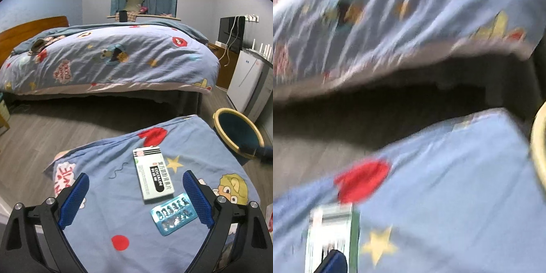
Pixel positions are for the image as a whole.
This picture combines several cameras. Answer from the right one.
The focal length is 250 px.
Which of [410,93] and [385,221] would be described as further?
[410,93]

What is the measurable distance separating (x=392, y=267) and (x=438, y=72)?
42.7 cm

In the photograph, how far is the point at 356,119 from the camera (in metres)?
0.889

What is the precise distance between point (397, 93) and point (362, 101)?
14.7 cm

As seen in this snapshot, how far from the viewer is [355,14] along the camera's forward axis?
0.553m

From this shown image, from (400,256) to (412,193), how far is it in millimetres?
83

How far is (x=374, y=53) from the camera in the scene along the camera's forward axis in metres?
0.555

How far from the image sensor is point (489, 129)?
334mm

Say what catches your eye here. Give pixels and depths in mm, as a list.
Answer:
- box (334,243): 279 mm

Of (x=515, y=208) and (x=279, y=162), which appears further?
(x=279, y=162)

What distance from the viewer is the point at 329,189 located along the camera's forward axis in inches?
14.00

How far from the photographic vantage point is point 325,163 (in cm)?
79.8

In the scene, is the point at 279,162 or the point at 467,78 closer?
the point at 467,78

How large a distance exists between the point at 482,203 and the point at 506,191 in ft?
0.103

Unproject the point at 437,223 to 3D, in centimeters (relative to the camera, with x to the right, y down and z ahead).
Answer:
(3.0, 9.8, 27.2)

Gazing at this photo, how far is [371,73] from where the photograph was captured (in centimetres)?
58.1

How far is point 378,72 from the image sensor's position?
565 mm

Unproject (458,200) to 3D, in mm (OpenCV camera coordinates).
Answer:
(56, 74, 281)
